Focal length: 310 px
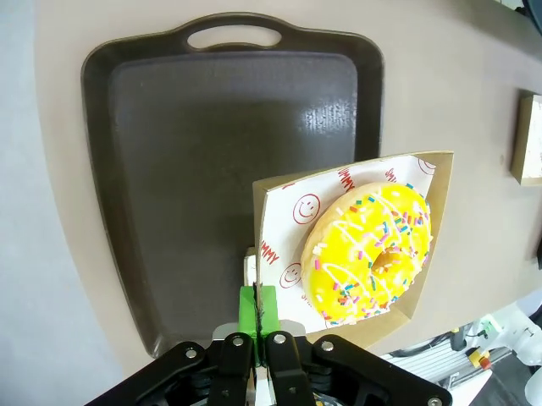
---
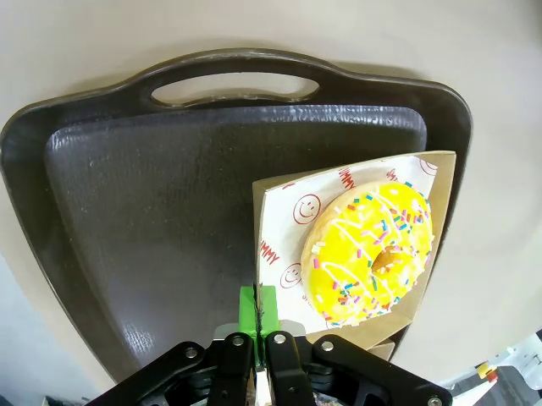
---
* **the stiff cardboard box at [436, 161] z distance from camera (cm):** 17.0
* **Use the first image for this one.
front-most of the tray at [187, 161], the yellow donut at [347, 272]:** yellow donut
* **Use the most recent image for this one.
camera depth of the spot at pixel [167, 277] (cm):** 21.3
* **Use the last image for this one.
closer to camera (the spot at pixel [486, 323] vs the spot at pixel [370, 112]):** spot at pixel [370, 112]
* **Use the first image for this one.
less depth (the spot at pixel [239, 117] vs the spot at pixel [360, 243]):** spot at pixel [360, 243]
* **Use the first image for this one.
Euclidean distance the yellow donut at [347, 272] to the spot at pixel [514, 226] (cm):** 51.8
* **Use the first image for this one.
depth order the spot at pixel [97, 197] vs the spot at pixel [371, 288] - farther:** spot at pixel [97, 197]
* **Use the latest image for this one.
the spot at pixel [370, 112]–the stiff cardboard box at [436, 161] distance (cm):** 5.2
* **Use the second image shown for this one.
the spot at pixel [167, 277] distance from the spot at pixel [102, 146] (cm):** 10.4
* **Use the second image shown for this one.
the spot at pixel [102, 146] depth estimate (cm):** 15.8
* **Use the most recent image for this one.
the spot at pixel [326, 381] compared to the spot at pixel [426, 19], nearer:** spot at pixel [326, 381]
